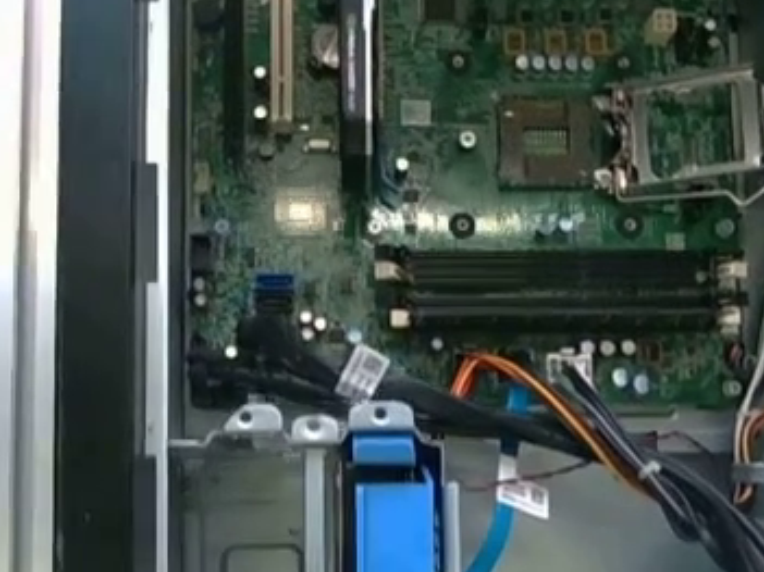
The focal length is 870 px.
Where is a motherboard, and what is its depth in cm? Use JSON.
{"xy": [477, 105], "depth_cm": 38.4}
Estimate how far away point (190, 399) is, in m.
0.364
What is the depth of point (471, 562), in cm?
33.2
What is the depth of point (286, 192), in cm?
37.8
